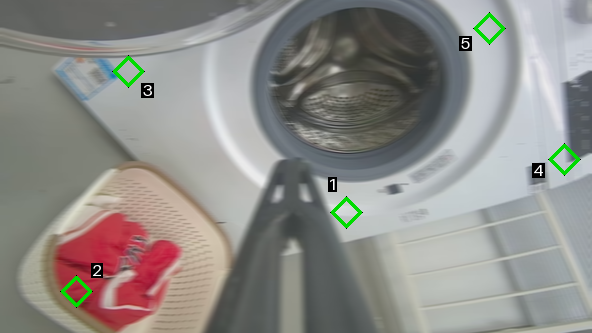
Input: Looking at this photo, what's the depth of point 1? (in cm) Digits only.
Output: 58.6
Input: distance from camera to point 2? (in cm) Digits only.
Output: 38.0
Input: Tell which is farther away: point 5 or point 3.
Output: point 3
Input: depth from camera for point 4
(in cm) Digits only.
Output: 45.0
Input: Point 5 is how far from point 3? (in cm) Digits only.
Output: 56.4
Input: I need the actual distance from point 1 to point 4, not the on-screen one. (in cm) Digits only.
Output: 39.4
